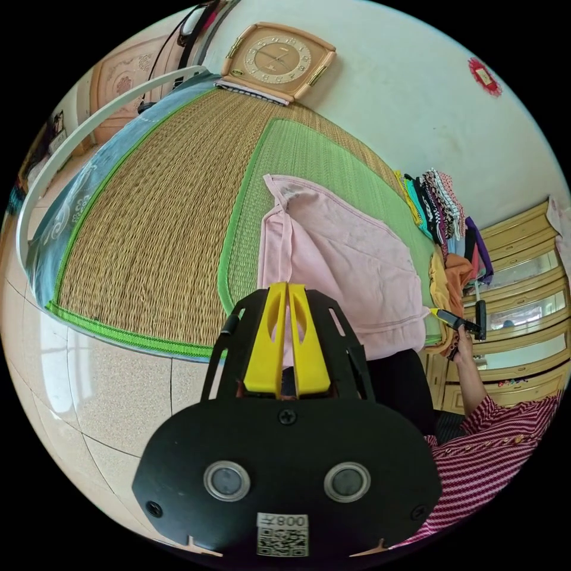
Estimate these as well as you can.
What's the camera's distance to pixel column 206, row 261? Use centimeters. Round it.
22 cm.
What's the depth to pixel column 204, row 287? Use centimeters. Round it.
21 cm.
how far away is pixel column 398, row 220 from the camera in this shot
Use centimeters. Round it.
60 cm.
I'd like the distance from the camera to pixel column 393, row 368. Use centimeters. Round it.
39 cm.
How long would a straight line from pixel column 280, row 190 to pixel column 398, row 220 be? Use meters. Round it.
0.60 m.
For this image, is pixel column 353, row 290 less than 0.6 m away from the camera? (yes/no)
Yes.
